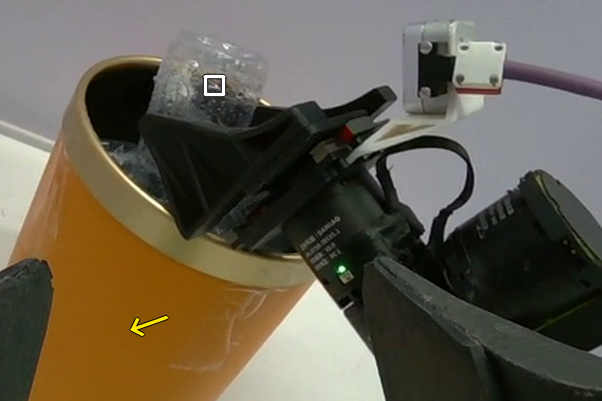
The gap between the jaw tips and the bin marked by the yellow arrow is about 236 mm.
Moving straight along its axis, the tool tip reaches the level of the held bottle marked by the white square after 169 mm.
